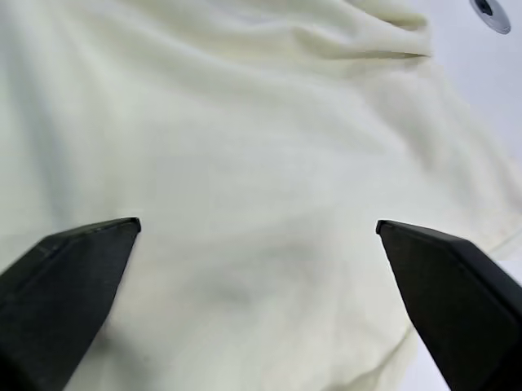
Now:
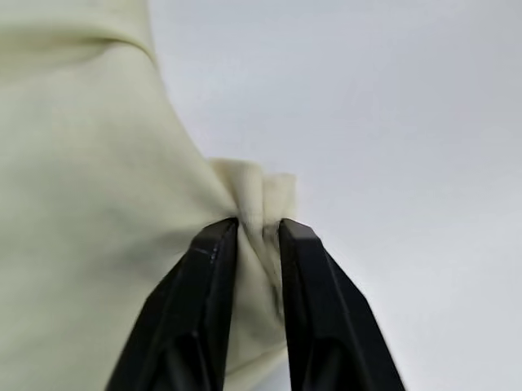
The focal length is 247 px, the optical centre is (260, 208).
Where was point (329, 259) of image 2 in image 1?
on the gripper
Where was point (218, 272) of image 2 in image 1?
on the gripper
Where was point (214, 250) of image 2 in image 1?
on the gripper
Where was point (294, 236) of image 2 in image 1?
on the gripper
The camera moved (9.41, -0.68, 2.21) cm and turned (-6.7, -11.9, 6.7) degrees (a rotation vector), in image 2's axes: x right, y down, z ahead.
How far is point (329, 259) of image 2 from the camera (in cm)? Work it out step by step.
Match in image 1: it moves with the camera, so can't triangulate
Depth ≈ 6.8 cm
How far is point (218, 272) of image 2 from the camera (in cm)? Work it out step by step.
Match in image 1: it moves with the camera, so can't triangulate
Depth ≈ 6.7 cm
